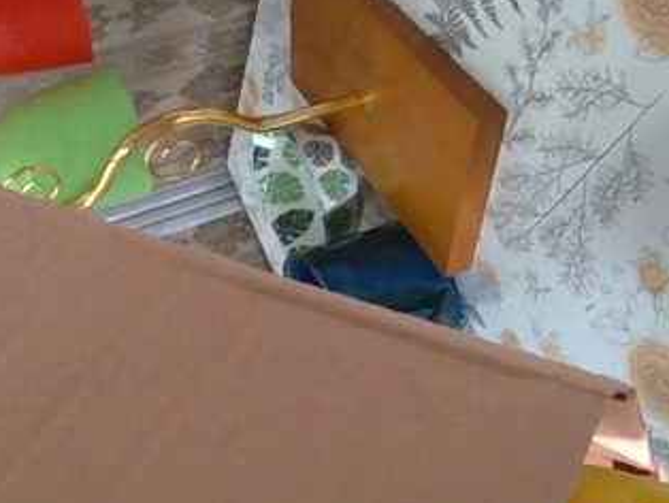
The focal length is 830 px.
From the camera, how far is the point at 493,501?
80 millimetres

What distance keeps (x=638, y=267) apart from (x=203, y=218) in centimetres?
68.7

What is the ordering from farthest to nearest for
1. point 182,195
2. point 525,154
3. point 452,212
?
point 182,195
point 452,212
point 525,154

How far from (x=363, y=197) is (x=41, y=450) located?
0.494 metres

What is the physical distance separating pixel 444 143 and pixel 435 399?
37.2cm

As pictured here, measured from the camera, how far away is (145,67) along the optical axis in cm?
72.5

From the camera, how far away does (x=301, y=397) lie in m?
0.090

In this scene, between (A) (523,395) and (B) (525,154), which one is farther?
(B) (525,154)

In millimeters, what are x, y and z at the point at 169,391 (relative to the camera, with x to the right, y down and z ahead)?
(-18, 15, 92)

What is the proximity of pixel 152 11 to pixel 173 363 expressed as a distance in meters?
0.611

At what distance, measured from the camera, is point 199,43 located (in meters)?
0.726

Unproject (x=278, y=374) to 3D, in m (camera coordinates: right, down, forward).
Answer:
(-0.006, 0.013, 0.092)

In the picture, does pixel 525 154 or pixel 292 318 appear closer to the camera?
pixel 292 318

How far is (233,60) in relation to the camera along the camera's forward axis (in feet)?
2.556

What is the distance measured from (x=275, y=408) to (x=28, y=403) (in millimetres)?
29

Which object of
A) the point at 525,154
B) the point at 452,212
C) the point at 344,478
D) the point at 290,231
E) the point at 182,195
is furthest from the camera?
the point at 182,195

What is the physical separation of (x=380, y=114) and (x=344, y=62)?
46mm

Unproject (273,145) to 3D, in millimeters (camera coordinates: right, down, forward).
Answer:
(-47, -81, 631)

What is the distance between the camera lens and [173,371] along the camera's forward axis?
9.4cm

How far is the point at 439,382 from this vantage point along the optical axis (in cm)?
9.0

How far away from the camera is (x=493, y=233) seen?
47.3cm

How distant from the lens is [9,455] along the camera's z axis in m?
0.089

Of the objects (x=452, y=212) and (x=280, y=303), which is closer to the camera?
(x=280, y=303)
